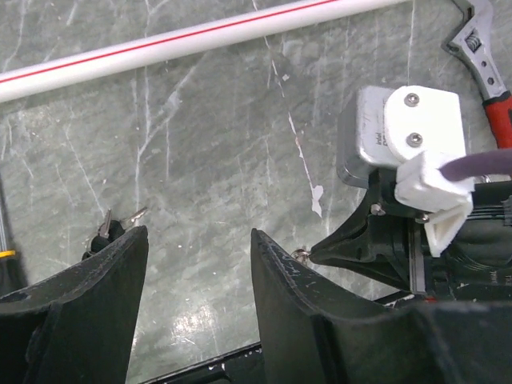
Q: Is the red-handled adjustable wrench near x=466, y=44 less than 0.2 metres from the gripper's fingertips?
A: no
